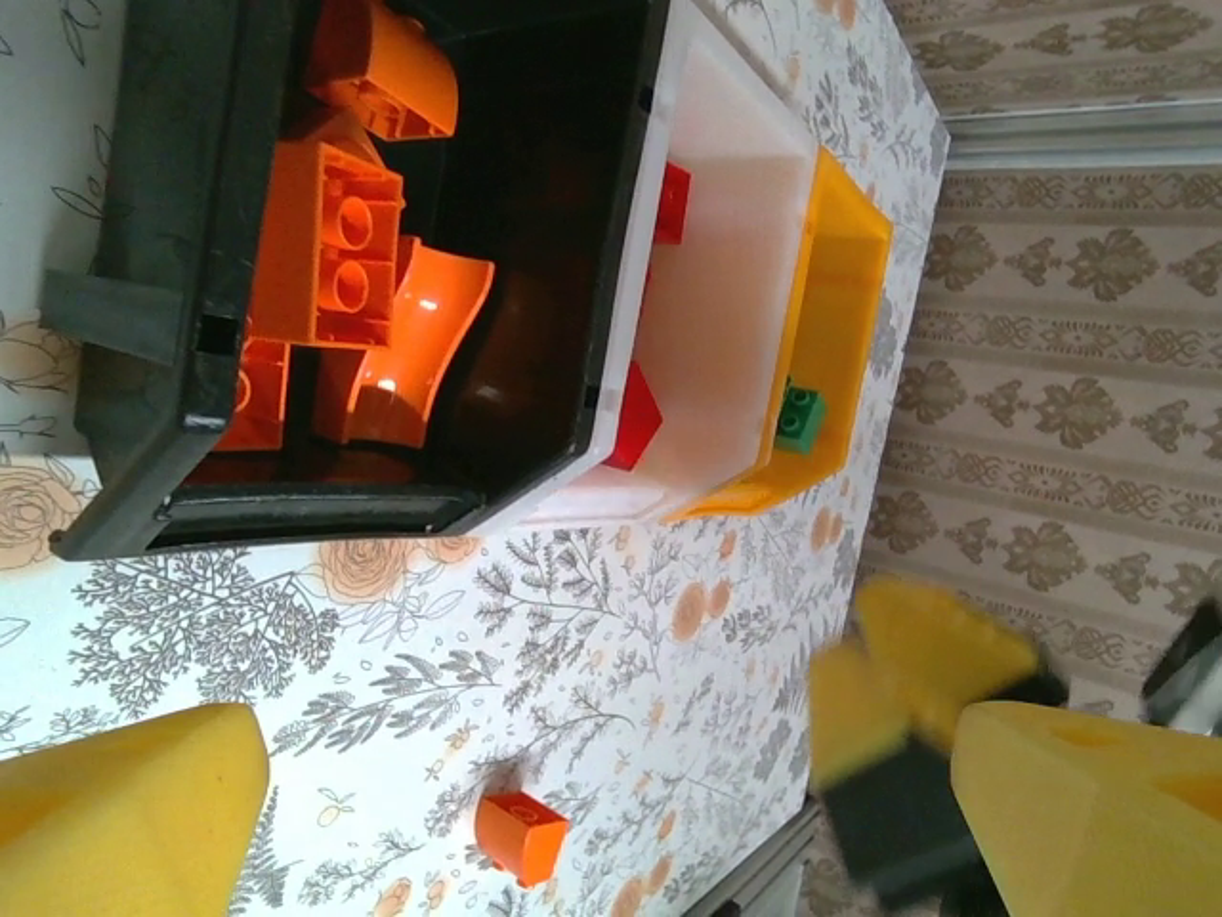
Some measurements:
Which half of the picture (right or left) would you mask so that the part of the black bin at pixel column 189, row 247 disappears?
A: right B: left
Answer: B
With x growing to the right, is centre_x minus the black bin at pixel column 189, row 247's x greater than zero?
A: yes B: no
Answer: A
